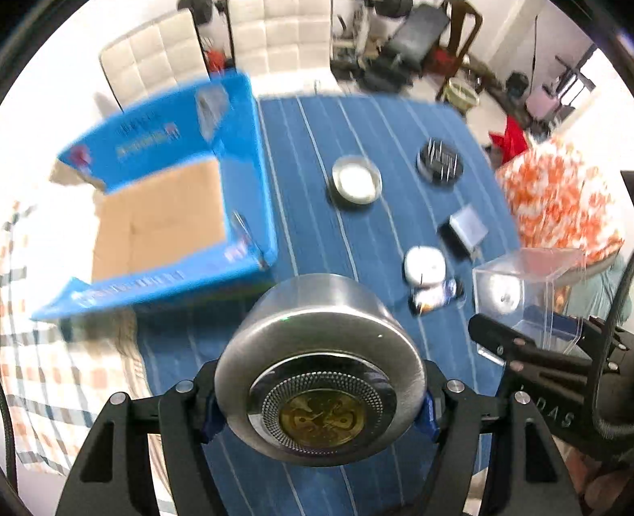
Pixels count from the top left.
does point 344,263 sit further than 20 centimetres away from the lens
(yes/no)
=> yes
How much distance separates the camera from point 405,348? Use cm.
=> about 7 centimetres
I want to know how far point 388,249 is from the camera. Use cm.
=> about 33 centimetres
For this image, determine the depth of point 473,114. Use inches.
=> about 46 inches
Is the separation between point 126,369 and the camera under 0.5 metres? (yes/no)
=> yes
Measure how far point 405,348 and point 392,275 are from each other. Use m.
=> about 0.26 metres
